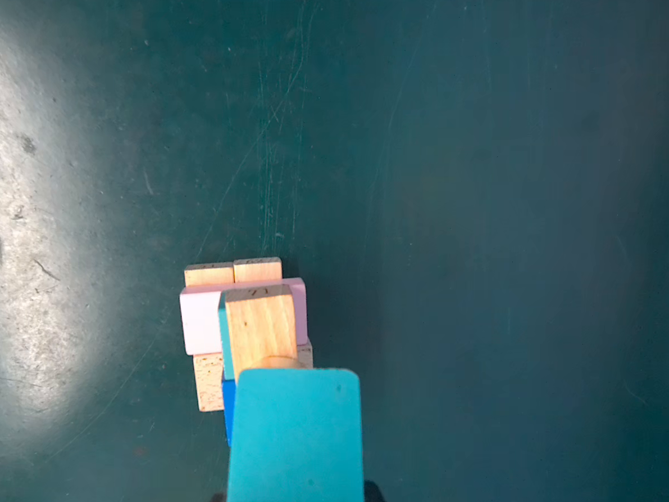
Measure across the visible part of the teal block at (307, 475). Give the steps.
Real size: about 2.9 cm
Edge pixels: (229, 475), (363, 476)
Apparent size = sqrt((363 - 229)^2 + (476 - 475)^2) = 134 px
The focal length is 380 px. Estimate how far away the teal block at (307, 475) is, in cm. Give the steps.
Depth = focal length * real size / apparent size = 380 * 2.9 / 134 = 8.2 cm
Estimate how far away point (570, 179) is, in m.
0.213
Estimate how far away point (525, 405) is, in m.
0.244
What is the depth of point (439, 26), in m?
0.188
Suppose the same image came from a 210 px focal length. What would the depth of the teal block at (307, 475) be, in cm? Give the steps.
Depth = focal length * real size / apparent size = 210 * 2.9 / 134 = 4.5 cm
